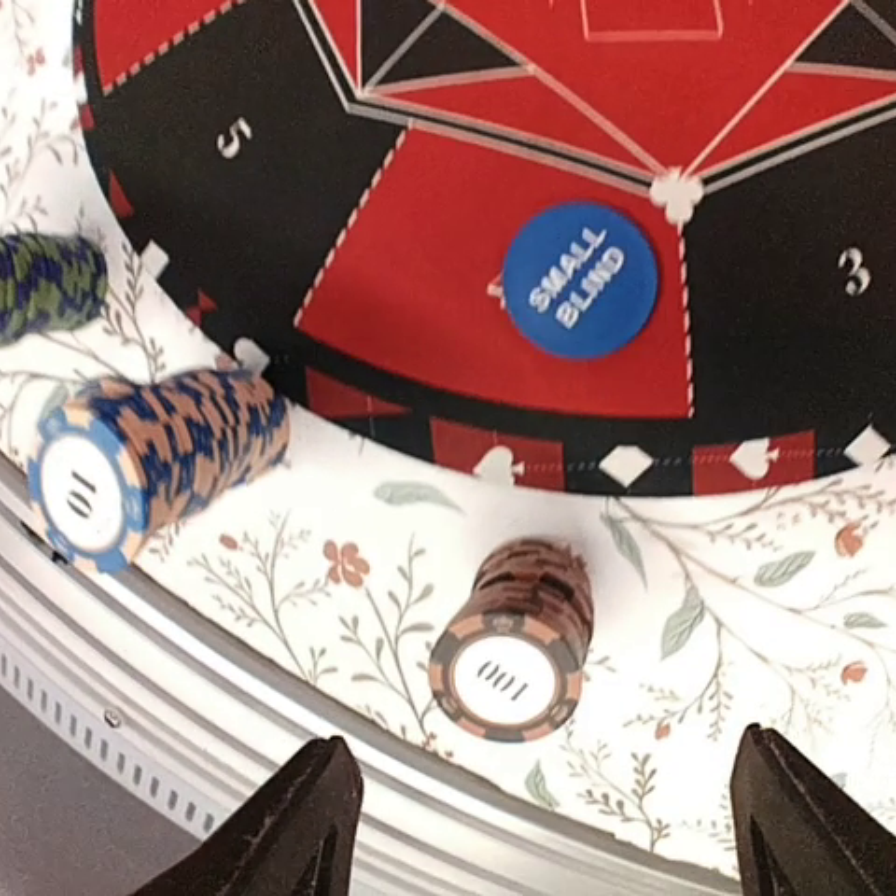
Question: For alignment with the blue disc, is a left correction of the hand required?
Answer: no

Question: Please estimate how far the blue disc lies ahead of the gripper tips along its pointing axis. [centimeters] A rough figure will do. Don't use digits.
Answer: thirteen centimetres

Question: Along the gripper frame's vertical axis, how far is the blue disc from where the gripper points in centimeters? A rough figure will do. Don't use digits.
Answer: up by six centimetres

